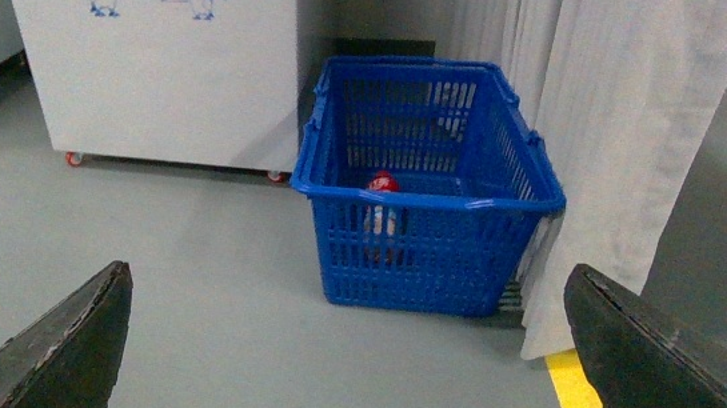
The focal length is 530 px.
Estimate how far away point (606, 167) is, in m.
0.548
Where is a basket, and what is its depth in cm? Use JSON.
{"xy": [438, 244], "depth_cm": 69.9}
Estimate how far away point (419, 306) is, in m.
0.776
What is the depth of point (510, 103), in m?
0.808
